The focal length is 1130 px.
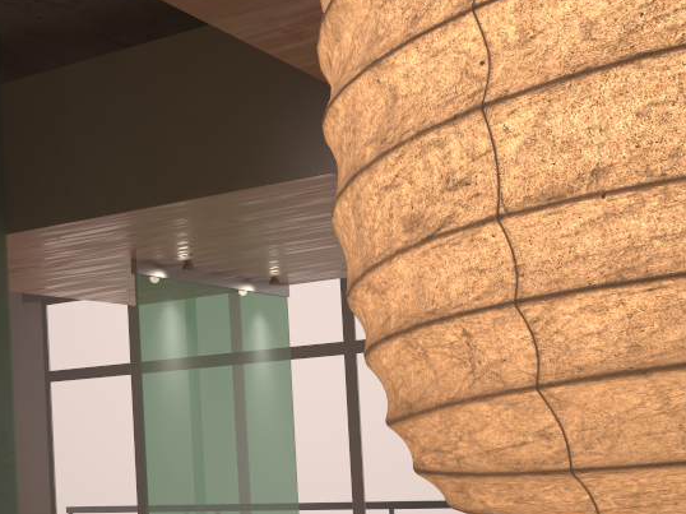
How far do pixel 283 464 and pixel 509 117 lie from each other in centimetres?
564

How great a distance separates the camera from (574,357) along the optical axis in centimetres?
33

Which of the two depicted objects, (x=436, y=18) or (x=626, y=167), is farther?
(x=436, y=18)

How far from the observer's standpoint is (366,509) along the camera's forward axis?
8.23 m

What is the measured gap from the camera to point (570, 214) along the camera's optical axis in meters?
0.32

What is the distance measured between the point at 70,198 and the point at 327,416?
185 inches

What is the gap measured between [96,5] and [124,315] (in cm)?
557

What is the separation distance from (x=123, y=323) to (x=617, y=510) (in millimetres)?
9366

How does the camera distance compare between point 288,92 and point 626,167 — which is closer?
point 626,167

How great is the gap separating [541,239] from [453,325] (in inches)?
1.8

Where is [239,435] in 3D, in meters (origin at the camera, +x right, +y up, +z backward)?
(-0.51, -0.88, -5.51)

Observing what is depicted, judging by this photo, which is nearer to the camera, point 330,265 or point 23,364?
point 330,265

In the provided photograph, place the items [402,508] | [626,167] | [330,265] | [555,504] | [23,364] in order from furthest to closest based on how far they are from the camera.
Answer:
[23,364] → [402,508] → [330,265] → [555,504] → [626,167]

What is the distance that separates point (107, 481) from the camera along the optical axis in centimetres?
940

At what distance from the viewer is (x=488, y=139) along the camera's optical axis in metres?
0.34

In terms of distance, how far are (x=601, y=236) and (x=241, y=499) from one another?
530 centimetres

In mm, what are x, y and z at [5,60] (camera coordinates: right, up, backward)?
(-1381, 801, -4664)

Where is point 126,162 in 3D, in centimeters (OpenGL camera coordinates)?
(-76, 33, -398)

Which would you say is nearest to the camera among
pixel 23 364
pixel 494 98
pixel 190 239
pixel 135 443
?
pixel 494 98

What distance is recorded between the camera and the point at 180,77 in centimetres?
391

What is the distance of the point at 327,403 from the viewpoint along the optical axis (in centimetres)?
849

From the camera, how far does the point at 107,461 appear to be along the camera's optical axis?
9.41m

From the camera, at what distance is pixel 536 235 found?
332 millimetres
